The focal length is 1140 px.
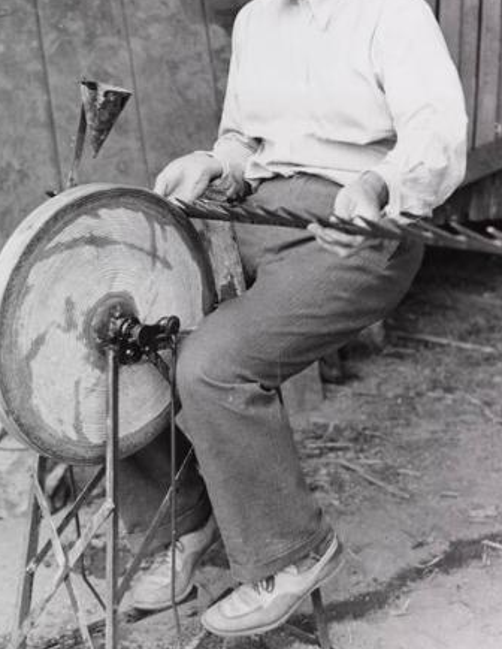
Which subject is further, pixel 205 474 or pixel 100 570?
pixel 100 570

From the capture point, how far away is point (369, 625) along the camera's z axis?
11.1 ft

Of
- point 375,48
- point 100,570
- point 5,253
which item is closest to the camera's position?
point 5,253

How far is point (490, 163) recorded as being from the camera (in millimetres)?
5328

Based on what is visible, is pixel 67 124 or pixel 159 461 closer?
pixel 159 461

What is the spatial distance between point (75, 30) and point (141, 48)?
270mm

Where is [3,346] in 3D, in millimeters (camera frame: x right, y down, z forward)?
(-544, 47, 2525)

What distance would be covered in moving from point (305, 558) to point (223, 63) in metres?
2.25

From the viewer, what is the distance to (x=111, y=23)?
435 cm

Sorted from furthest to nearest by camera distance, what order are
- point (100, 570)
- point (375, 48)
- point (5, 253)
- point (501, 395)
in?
1. point (501, 395)
2. point (100, 570)
3. point (375, 48)
4. point (5, 253)

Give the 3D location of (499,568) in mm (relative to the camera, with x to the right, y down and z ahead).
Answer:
(795, 780, 3695)

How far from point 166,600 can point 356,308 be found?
1.05 m

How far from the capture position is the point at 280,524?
9.77 ft

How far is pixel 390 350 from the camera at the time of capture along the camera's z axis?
5.69 m

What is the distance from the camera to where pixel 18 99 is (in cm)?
419

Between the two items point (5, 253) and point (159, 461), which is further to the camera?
point (159, 461)

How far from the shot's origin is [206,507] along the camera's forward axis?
11.0ft

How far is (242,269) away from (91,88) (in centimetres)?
78

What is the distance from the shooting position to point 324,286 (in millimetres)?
2875

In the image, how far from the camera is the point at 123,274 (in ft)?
8.95

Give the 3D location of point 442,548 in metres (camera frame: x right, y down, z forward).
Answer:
(0.64, 0.74, 3.85)

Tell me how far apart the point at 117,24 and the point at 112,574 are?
2.42 meters

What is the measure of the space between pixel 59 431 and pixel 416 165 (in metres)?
1.05
